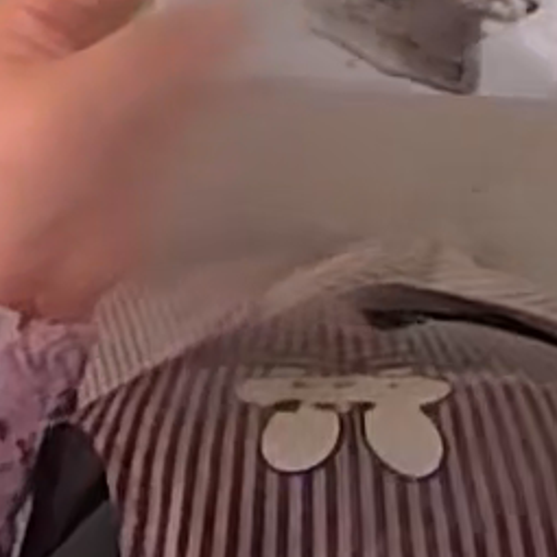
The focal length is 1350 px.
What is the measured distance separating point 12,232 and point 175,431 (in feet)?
0.253

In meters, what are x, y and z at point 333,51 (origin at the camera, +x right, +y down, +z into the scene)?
(0.017, -0.072, 0.423)

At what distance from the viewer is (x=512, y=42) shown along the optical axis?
1370 millimetres

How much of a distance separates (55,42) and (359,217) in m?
1.063

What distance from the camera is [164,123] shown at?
41.2cm

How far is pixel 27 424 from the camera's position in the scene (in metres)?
0.429

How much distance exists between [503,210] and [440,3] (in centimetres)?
100.2

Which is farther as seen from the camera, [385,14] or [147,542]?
[385,14]

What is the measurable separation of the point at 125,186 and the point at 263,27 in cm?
6.5

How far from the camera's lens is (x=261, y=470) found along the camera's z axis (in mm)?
355

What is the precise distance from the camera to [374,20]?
43.3 centimetres

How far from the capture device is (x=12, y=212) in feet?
1.299

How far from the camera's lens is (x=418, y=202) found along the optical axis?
4.743 feet

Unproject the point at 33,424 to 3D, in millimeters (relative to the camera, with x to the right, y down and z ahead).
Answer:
(-76, 45, 430)

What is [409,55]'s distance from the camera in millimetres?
443

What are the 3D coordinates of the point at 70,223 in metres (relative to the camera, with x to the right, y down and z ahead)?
(-0.062, -0.017, 0.411)

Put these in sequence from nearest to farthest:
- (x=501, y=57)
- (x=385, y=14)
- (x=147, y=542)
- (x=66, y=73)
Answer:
(x=147, y=542)
(x=66, y=73)
(x=385, y=14)
(x=501, y=57)

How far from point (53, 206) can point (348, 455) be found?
0.382ft

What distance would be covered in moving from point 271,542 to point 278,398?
66 mm

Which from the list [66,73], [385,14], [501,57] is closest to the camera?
[66,73]

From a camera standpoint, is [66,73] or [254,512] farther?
[66,73]

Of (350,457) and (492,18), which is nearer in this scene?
(350,457)

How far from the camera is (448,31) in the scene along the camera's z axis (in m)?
0.446
